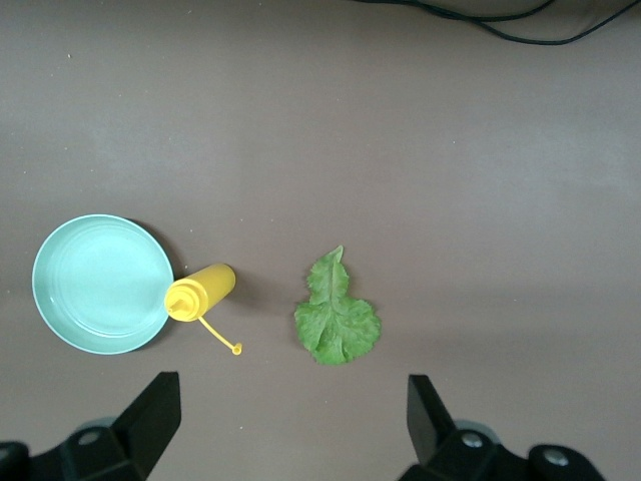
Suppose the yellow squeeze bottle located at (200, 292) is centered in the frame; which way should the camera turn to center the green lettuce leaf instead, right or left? Right.
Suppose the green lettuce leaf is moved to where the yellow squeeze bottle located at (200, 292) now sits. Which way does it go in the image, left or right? Left.
